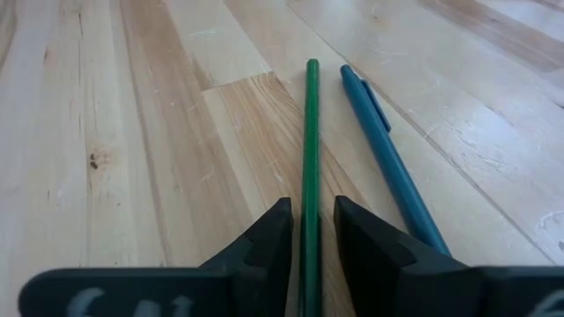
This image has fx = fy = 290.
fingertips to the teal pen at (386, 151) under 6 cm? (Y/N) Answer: Y
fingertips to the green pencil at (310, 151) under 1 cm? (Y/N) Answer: N
